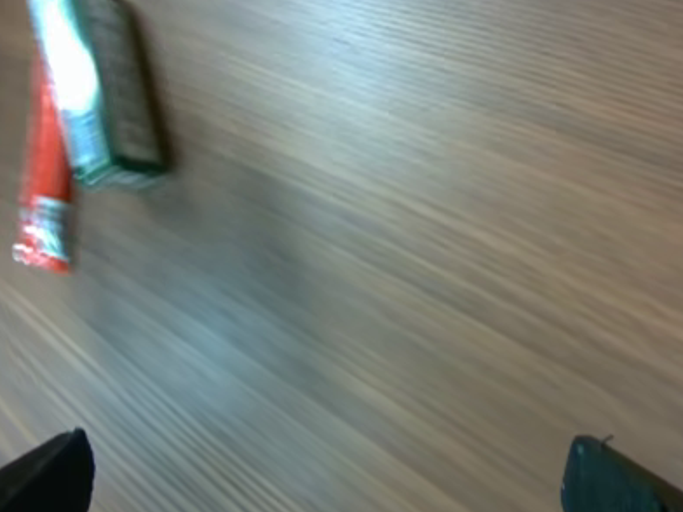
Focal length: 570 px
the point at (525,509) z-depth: 19.5 cm
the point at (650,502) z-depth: 7.1 cm
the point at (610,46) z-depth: 17.2 cm
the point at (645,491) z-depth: 7.3 cm
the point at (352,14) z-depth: 21.5 cm
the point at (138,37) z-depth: 27.2 cm
